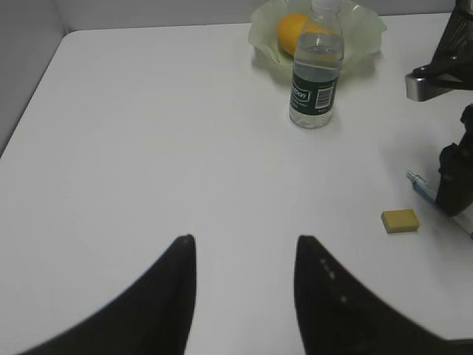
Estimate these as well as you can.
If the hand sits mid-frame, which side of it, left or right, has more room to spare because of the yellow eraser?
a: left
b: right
a
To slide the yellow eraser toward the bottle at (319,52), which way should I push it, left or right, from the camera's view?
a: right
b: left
b
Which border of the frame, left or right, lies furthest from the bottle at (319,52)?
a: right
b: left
b
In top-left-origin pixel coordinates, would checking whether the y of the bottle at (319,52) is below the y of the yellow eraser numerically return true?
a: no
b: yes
b
